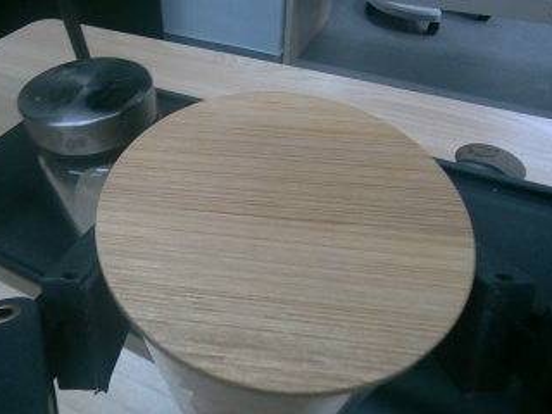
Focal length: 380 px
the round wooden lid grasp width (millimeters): 66
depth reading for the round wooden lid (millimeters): 67
